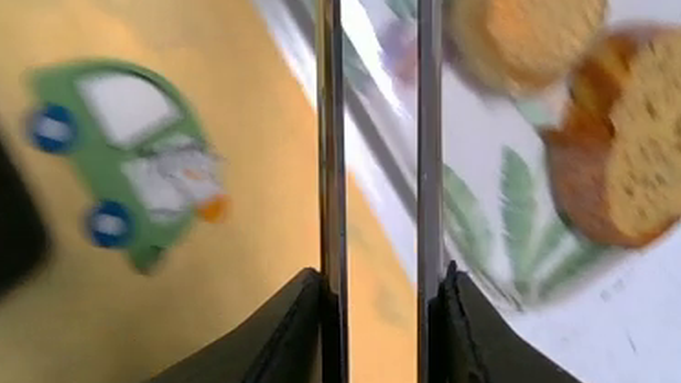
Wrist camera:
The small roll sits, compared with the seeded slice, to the left in the photo.
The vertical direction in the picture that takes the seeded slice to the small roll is up.
